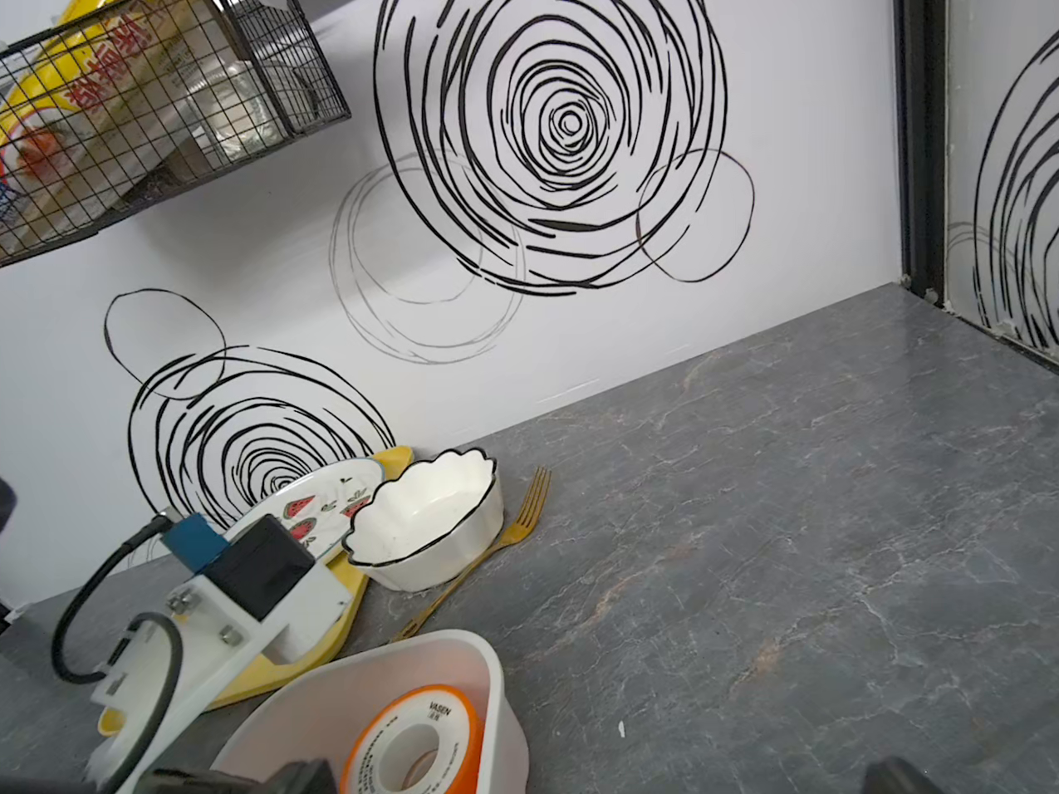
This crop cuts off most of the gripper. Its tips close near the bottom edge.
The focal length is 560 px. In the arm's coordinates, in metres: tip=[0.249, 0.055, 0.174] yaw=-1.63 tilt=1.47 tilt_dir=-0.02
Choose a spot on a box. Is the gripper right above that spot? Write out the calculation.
Box: at (504, 751)
Spot straight below the gripper: below the picture
Error right in the picture: about -0.092 m
Error up in the picture: about 0.093 m
Picture right, in the arm's axes = (cos(yaw), sin(yaw)) = (cos(-1.63), sin(-1.63)) = (-0.059, -0.998)
Picture up, in the arm's axes = (-sin(yaw), cos(yaw)) = (0.998, -0.059)
Move = error right * picture right + error up * picture up = -0.092 * (-0.059, -0.998) + 0.093 * (0.998, -0.059) = (0.098, 0.086) m
New position = tip + move = (0.249, 0.055) + (0.098, 0.086) = (0.347, 0.141) m
Distance to move = sqrt(0.098^2 + 0.086^2) = 0.130 m
Lined up (within 0.02 m)? 0.130 >= 0.02, so no
